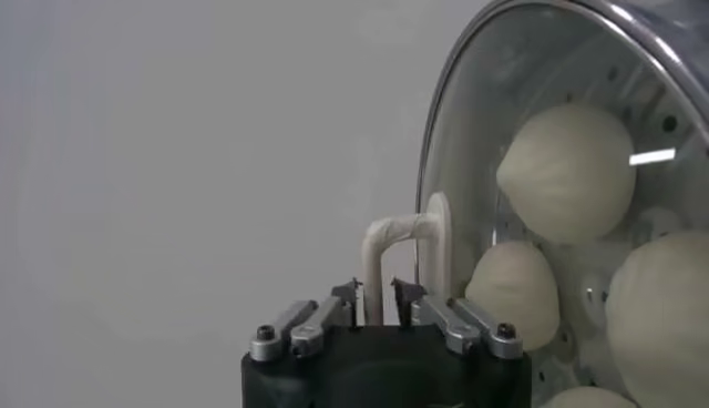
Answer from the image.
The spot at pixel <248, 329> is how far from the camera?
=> 48.5 cm.
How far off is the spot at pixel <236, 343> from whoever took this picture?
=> 48.2 cm.
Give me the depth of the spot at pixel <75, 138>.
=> 49.0 cm.
